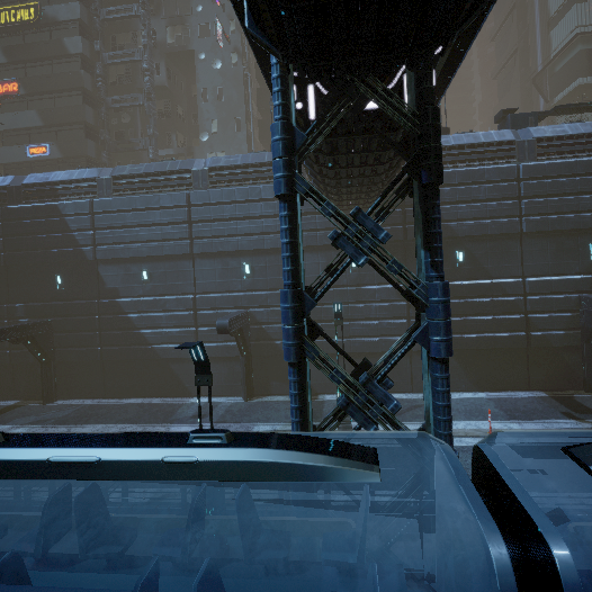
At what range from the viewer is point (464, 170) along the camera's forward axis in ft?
60.0

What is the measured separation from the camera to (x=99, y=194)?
71.5ft

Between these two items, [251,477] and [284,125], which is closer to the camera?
[251,477]

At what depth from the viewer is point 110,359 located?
2205cm

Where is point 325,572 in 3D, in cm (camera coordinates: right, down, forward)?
(38, 336, 465)

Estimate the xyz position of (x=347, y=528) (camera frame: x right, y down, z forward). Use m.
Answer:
(0.70, 3.11, 5.07)

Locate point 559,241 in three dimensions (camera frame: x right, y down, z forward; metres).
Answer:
(13.77, -2.89, 18.12)

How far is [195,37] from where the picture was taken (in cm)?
3229

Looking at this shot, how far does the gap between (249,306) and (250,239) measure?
12.5 feet

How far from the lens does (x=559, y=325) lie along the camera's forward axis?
18289 mm

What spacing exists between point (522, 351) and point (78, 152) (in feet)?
122

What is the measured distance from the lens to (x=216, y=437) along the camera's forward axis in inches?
158

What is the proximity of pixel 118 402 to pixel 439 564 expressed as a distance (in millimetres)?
20785

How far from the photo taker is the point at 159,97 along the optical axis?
34793mm

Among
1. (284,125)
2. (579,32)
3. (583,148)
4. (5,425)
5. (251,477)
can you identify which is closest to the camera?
(251,477)

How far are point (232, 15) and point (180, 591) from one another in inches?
1582

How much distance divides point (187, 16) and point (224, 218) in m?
25.5

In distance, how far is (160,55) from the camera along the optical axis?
32.9 m

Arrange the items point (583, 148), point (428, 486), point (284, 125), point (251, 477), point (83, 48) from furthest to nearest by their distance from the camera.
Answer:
point (83, 48) > point (583, 148) > point (428, 486) > point (284, 125) > point (251, 477)

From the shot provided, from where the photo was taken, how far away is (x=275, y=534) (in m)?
4.90

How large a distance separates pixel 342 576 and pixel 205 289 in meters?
17.9

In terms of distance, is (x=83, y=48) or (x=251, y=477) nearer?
(x=251, y=477)
